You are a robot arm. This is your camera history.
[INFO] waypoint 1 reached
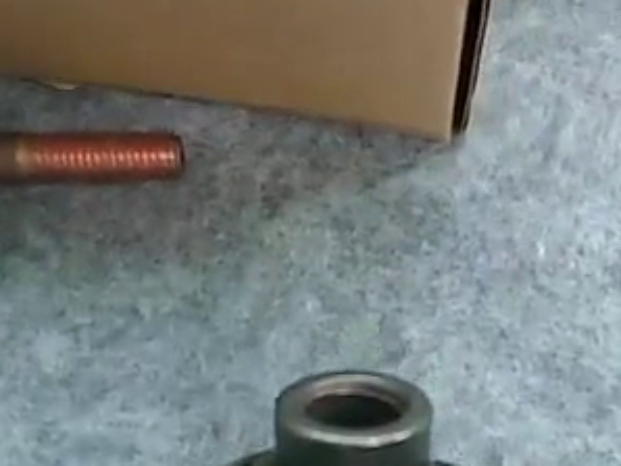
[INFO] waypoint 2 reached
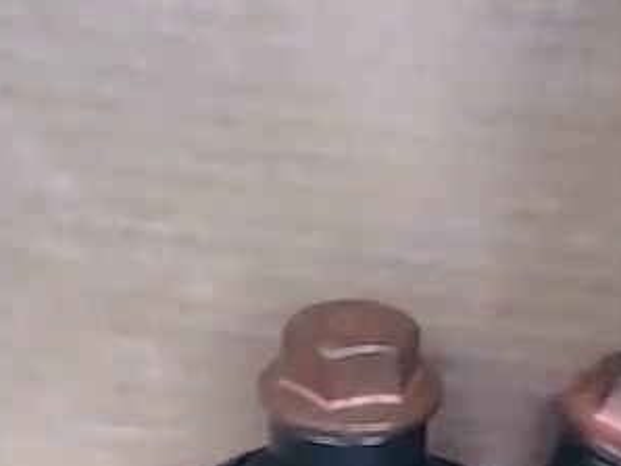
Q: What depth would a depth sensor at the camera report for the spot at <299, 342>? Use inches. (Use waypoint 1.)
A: approx. 6.9 inches
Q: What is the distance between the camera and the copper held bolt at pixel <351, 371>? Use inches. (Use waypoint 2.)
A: approx. 4.1 inches
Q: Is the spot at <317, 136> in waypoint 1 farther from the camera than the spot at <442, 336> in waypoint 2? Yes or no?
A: yes
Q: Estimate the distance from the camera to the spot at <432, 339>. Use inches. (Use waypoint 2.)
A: approx. 4.8 inches
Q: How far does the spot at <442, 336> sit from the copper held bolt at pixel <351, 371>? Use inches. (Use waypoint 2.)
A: approx. 0.8 inches
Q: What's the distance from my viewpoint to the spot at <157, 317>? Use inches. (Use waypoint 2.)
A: approx. 5.0 inches
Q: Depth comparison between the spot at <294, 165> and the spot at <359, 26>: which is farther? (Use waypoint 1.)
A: the spot at <294, 165>
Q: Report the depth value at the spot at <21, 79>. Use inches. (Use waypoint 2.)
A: approx. 4.8 inches
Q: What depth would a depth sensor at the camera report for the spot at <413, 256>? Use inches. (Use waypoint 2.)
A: approx. 4.7 inches
